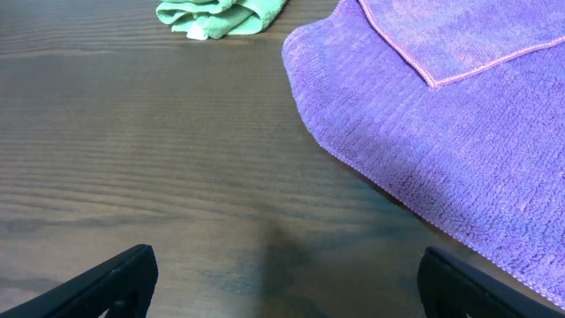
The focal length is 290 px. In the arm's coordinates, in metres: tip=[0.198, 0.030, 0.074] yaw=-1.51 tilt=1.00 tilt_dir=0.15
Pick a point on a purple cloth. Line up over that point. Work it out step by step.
Purple cloth: at (457, 145)
Going straight down, the gripper lands at: (302, 291)
Error right in the picture ≈ 0.112 m
Error up in the picture ≈ 0.091 m
Picture right, in the arm's axes = (cos(yaw), sin(yaw)) = (cos(-1.51), sin(-1.51)) = (0.061, -0.998)
Picture up, in the arm's axes = (-sin(yaw), cos(yaw)) = (0.998, 0.061)
Move = error right × picture right + error up × picture up = 0.112 × (0.061, -0.998) + 0.091 × (0.998, 0.061) = (0.098, -0.106) m
New position = tip + move = (0.198, 0.030) + (0.098, -0.106) = (0.296, -0.076) m
Length of the move = √(0.098² + (-0.106)²) = 0.144 m
Lined up to begin with (within 0.02 m)? 0.144 ≥ 0.02, so no
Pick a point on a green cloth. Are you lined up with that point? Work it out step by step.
Green cloth: at (213, 18)
Going straight down, the gripper lands at: (302, 291)
Error right in the picture ≈ -0.079 m
Error up in the picture ≈ 0.245 m
Picture right, in the arm's axes = (cos(yaw), sin(yaw)) = (cos(-1.51), sin(-1.51)) = (0.061, -0.998)
Picture up, in the arm's axes = (-sin(yaw), cos(yaw)) = (0.998, 0.061)
Move = error right × picture right + error up × picture up = -0.079 × (0.061, -0.998) + 0.245 × (0.998, 0.061) = (0.240, 0.094) m
New position = tip + move = (0.198, 0.030) + (0.240, 0.094) = (0.438, 0.124) m
Length of the move = √(0.240² + 0.094²) = 0.258 m
Lined up (within 0.02 m)? 0.258 ≥ 0.02, so no
